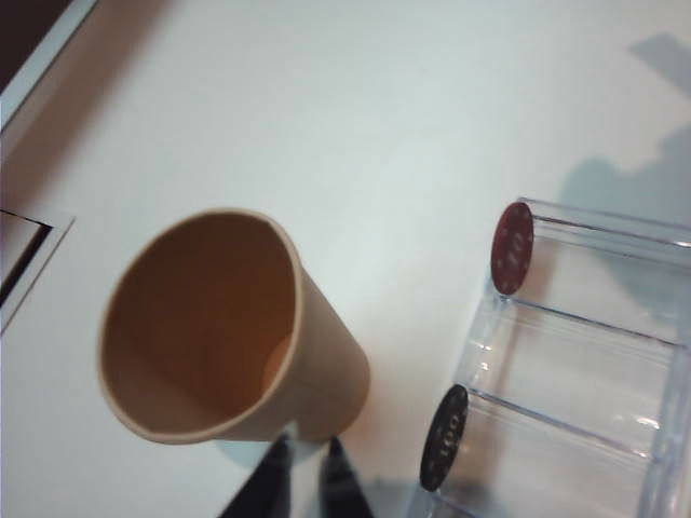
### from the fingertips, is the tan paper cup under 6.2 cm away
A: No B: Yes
A

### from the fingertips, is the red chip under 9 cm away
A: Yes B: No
B

